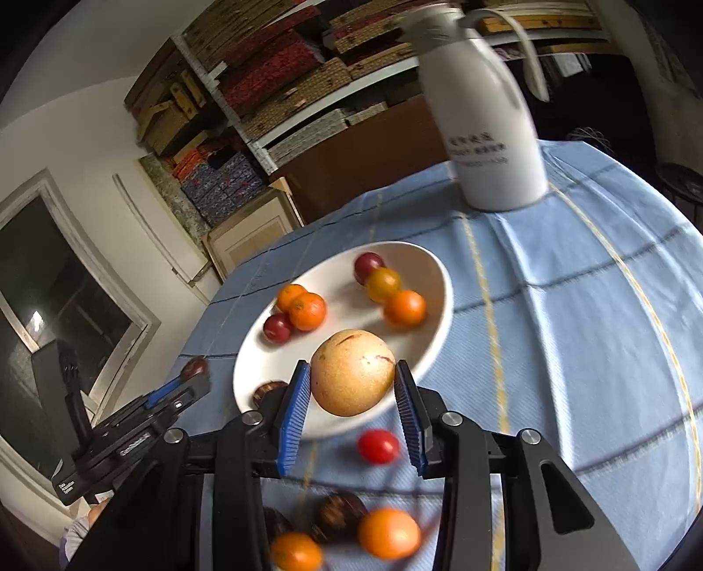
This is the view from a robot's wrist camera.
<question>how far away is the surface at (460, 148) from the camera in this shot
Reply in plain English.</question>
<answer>Relative to the camera, the surface at (460, 148) sits at a depth of 28.9 cm.</answer>
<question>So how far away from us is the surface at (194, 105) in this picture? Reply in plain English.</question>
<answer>In this image, the depth of the surface at (194, 105) is roughly 97.8 cm.</answer>
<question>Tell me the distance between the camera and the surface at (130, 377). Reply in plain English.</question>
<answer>The surface at (130, 377) lies at roughly 90.5 cm from the camera.</answer>
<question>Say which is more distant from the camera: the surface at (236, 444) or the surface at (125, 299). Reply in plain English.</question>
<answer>Ranking the surface at (236, 444) and the surface at (125, 299) by depth, the farther comes out as the surface at (125, 299).</answer>
